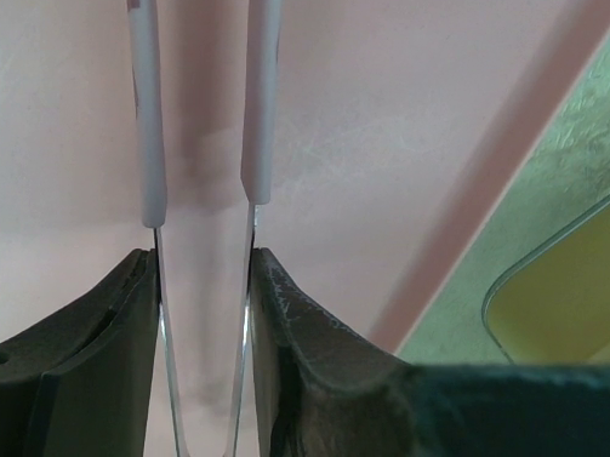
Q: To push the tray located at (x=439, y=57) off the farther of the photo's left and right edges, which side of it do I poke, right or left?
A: right
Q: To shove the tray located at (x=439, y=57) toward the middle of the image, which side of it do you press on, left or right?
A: right
